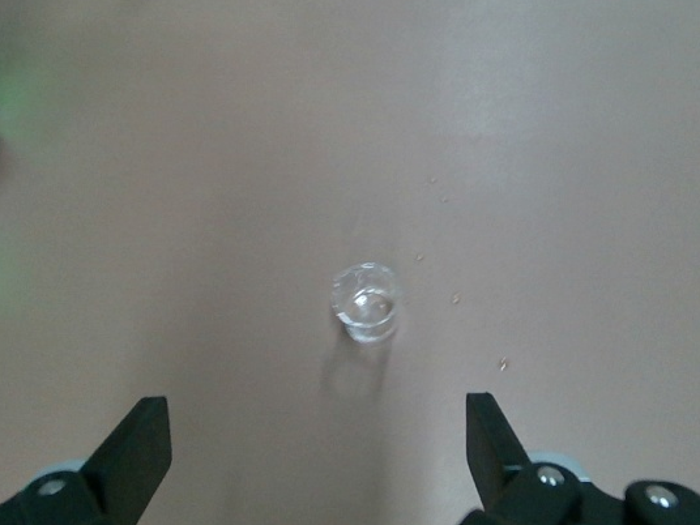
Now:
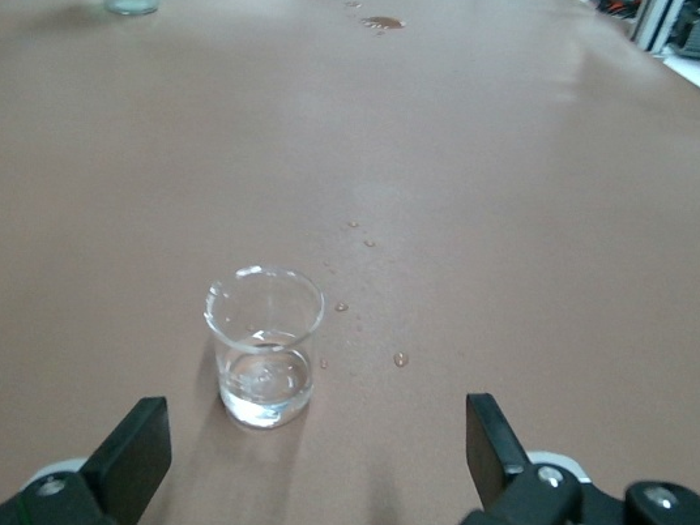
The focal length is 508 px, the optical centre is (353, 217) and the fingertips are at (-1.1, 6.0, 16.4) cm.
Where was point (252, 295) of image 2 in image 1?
[356, 282]
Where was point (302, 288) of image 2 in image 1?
[388, 279]
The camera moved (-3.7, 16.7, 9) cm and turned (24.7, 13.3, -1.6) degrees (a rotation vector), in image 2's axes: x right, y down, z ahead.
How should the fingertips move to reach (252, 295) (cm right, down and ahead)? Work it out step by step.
Match in image 1: (356, 282)
Lens distortion: small
Without the rotation = (356, 282) rotated by (-24.7, -13.3, 1.6) degrees = (218, 540)
Shift in y = 540 - 295 = 245 px
Pixels from centre = 540 - 217 = 323 px
Depth = (focal length * move down - pixels from centre * move ahead) / shift = (508 * 16.7 - 323 * 9) / 245 = (8483.6 - 2907) / 245 = 5576.6 / 245 = 22.8 cm
Right of the camera = (x - centre x) * depth / focal length = (252 - 353) * 22.8 / 508 = -4.5 cm
Down from the camera = (y - centre y) * depth / focal length = (295 - 217) * 22.8 / 508 = 3.5 cm
From the fingertips = (right, down, depth) - fingertips = (-4.5, 3.5, 22.8) - (-1.1, 6.0, 16.4) = (-3.4, -2.5, 6.4) cm
Would closing now pinch that exact spot? no
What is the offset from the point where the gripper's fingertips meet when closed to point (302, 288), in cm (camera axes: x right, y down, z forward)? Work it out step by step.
Match in image 1: (388, 279)
Lens distortion: small
Without the rotation = (388, 279) rotated by (-24.7, -13.3, 1.6) degrees = (258, 533)
Shift in y = 533 - 288 = 245 px
Pixels from centre = 533 - 217 = 316 px
Depth = (focal length * move down - pixels from centre * move ahead) / shift = (508 * 16.7 - 316 * 9) / 245 = (8483.6 - 2844) / 245 = 5639.6 / 245 = 23.0 cm
Right of the camera = (x - centre x) * depth / focal length = (302 - 353) * 23.0 / 508 = -2.3 cm
Down from the camera = (y - centre y) * depth / focal length = (288 - 217) * 23.0 / 508 = 3.2 cm
From the fingertips = (right, down, depth) - fingertips = (-2.3, 3.2, 23.0) - (-1.1, 6.0, 16.4) = (-1.2, -2.8, 6.6) cm
Would closing now pinch that exact spot? no
